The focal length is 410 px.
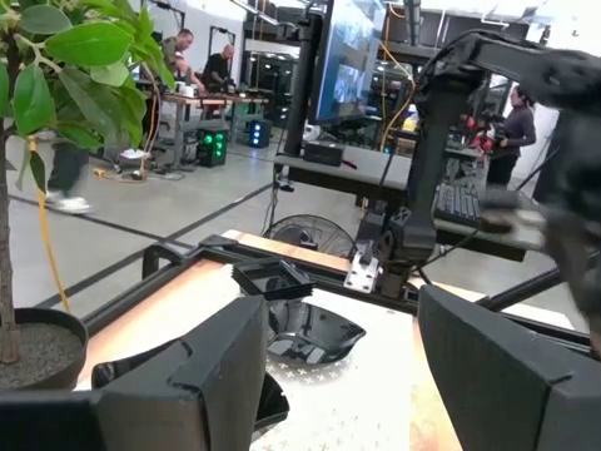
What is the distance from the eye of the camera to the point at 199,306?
2.051 feet

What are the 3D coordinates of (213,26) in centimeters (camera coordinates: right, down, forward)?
(-117.5, -267.0, 545.4)

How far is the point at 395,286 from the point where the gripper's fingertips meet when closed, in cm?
64.2

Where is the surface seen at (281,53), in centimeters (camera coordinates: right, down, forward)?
(-28.5, -249.3, 588.1)

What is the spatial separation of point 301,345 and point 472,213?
0.969 metres

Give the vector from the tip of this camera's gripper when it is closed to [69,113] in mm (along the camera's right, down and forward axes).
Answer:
(-159, -92, 150)

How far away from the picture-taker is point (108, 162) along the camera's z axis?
15.583ft

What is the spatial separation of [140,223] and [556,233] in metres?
3.343

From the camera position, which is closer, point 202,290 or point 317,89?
point 202,290

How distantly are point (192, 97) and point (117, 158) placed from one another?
4.250 ft

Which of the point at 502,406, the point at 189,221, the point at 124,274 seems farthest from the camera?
the point at 189,221

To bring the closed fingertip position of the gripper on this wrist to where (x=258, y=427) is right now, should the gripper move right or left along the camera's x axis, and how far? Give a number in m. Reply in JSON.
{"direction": "left", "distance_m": 0.035}

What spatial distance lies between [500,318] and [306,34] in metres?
1.143

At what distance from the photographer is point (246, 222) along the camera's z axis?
374.9cm

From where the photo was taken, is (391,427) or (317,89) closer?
(391,427)

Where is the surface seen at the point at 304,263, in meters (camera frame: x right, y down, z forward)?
(0.009, 0.079, 0.833)

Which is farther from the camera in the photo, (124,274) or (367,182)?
(124,274)

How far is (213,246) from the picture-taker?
2.700 feet

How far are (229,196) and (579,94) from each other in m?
4.179

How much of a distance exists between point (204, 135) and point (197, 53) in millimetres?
1102

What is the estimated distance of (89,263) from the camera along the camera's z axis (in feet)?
8.462

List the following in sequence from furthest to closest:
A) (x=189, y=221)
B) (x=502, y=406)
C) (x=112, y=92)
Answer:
(x=189, y=221)
(x=112, y=92)
(x=502, y=406)

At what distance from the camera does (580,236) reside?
0.334 metres

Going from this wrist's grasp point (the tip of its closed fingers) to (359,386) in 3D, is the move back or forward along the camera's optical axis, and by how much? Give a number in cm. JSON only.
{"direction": "forward", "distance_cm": 20.8}

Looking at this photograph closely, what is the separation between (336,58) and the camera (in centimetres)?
116.9

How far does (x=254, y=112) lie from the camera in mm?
6307

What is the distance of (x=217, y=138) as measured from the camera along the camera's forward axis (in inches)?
223.69
